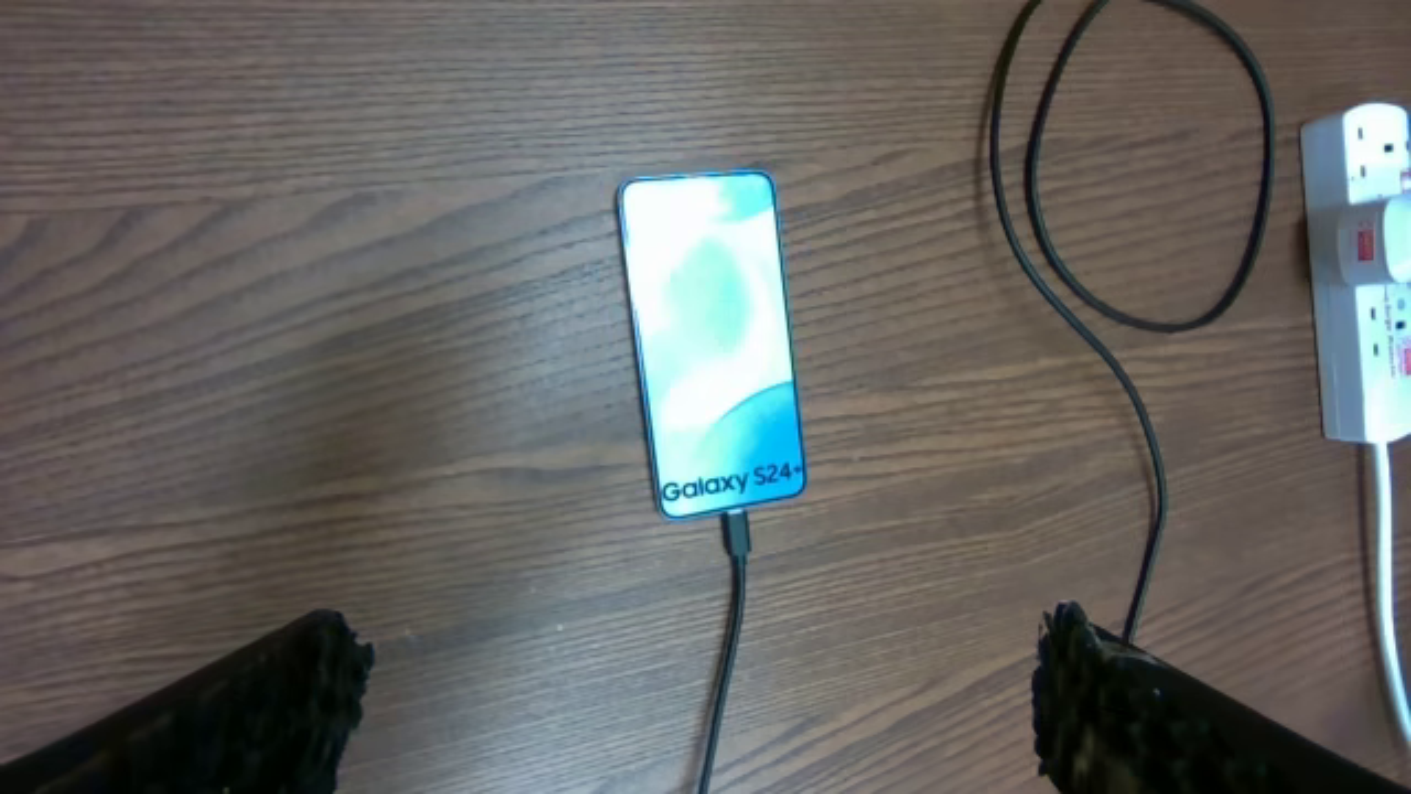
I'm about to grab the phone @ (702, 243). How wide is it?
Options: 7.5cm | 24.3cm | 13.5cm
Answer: 7.5cm
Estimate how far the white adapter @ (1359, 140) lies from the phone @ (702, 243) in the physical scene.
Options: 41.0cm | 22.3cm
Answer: 41.0cm
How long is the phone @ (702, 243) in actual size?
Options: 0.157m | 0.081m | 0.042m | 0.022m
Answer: 0.157m
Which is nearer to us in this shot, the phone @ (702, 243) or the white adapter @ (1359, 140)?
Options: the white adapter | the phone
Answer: the phone
